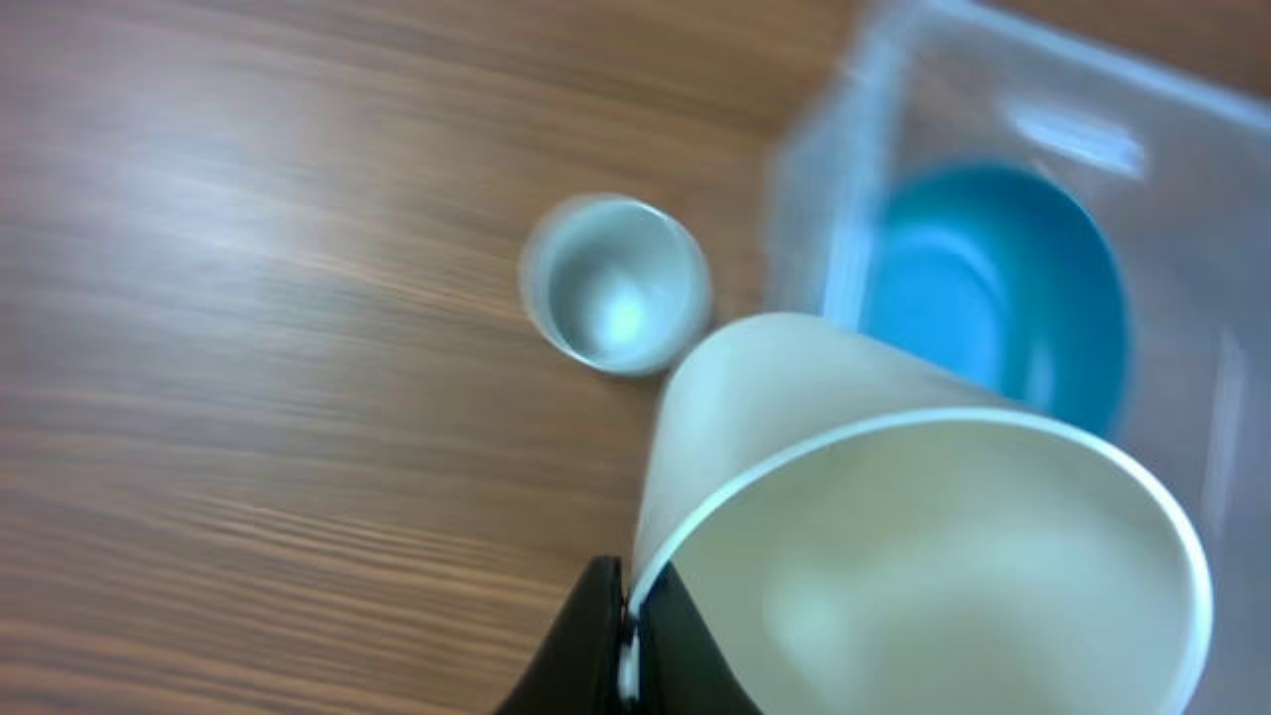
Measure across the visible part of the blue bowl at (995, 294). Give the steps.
True span ~ 15.5 cm
Edges: (882, 225), (1129, 333)
Span in the image = sqrt((1129 - 882)**2 + (333 - 225)**2) = 270 px
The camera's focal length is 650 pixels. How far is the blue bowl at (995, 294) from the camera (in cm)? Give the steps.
Depth = focal length * true span / span in the image = 650 * 15.5 / 270 = 37.3 cm
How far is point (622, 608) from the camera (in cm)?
8.7
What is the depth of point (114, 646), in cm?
31.5
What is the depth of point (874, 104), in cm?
25.9
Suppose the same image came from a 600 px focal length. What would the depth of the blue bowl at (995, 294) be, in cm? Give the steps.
Depth = focal length * true span / span in the image = 600 * 15.5 / 270 = 34.4 cm
